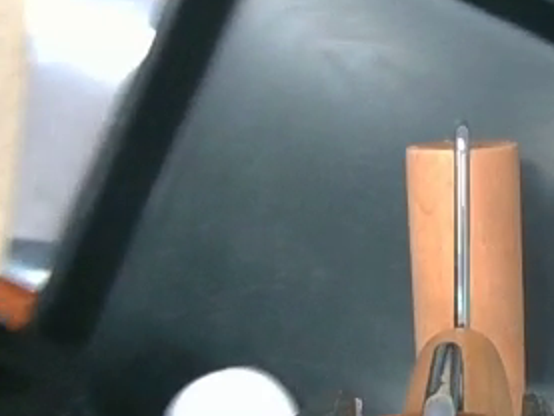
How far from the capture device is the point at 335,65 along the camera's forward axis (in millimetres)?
324

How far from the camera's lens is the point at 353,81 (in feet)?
1.056

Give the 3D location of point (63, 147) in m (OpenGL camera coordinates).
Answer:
(-0.081, 0.023, -0.364)

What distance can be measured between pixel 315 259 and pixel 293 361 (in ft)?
0.131

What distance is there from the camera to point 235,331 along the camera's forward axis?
1.117ft

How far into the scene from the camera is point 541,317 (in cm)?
29.8

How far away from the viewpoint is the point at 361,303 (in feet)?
1.058

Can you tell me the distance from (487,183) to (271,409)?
14.9 centimetres

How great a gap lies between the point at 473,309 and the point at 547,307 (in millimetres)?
95

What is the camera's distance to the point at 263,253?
1.102ft

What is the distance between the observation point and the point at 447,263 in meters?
0.217

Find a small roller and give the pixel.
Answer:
(465, 235)

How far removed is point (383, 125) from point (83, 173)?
4.78 inches

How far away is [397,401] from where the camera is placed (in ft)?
1.043

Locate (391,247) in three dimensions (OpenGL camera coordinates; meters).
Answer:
(0.042, -0.014, -0.318)
